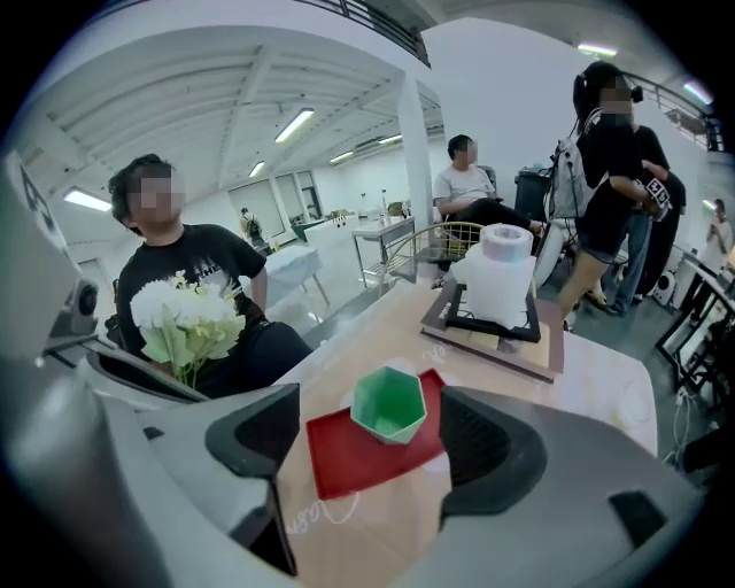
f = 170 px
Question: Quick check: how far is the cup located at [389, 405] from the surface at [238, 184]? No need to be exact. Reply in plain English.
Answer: Straight-line distance, the cup located at [389, 405] to the surface at [238, 184]: 583 centimeters.

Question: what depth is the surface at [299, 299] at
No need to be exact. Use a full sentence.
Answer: The range from the camera to the surface at [299, 299] is 230 centimeters.

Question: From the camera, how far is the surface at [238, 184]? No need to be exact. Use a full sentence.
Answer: The range from the camera to the surface at [238, 184] is 353 centimeters.

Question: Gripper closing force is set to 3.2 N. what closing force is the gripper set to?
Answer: 3.2 N

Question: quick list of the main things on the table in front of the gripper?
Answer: green hexagonal cup, red tray, roll of tape, white object, black frame, brown flat box

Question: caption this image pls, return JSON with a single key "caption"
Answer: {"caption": "Gripper view of a tabletop in a bright indoor workspace with people around"}

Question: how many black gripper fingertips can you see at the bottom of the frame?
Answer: There are two black gripper fingertips.

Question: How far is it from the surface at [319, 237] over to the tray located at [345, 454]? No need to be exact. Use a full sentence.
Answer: The tray located at [345, 454] lies at a distance from the surface at [319, 237] of about 396 centimeters.

